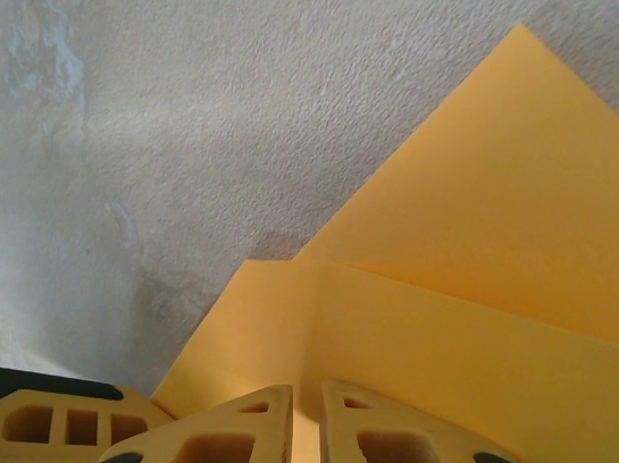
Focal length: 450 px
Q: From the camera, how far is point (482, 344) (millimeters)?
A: About 69mm from the camera.
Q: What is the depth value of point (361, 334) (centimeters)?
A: Roughly 8.1cm from the viewpoint.
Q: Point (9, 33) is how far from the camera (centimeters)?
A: Estimated at 13.0cm.
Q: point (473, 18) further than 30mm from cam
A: Yep
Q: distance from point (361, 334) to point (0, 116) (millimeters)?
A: About 139mm apart.
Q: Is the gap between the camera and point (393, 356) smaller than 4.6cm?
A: Nope
